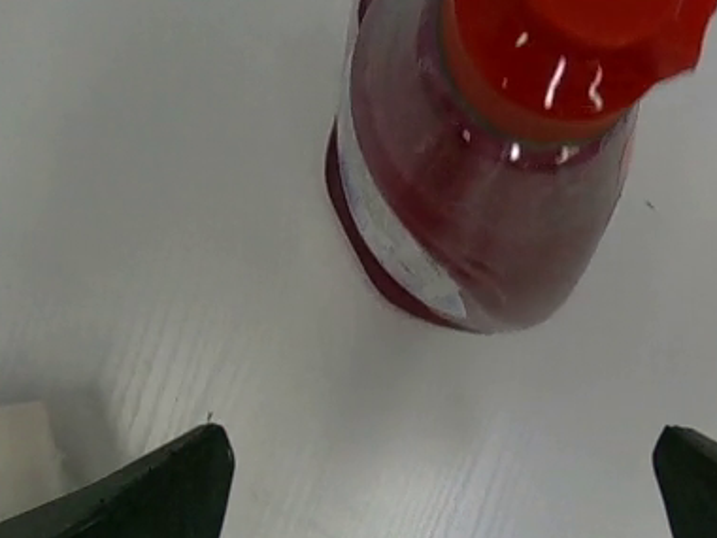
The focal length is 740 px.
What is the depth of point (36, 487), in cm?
22.1
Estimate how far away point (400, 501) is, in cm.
28.3
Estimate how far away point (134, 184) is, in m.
0.265
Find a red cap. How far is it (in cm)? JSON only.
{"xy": [582, 4], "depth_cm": 8.6}
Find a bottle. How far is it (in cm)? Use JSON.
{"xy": [502, 55], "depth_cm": 9.4}
